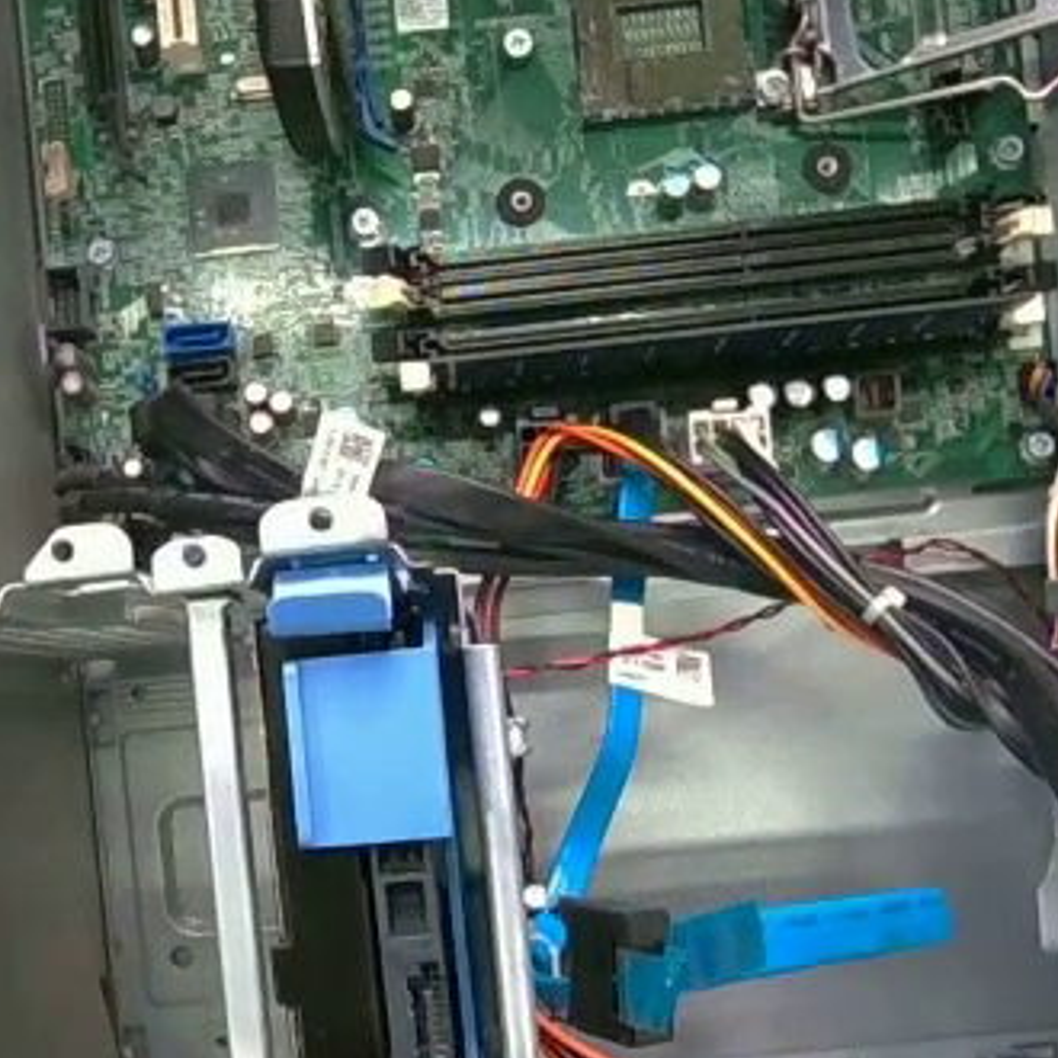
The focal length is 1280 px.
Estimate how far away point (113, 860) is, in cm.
32.9
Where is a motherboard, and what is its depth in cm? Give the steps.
Position in the image: (453, 177)
Opposite edges: (40, 205), (1037, 205)
Size in pixels = 1037 - 40 = 997 px
Physical size ≈ 23.9 cm
Depth = focal length × physical size / size in pixels = 1280 × 23.9 / 997 = 30.7 cm
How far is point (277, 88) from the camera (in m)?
0.259
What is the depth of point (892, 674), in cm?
32.5
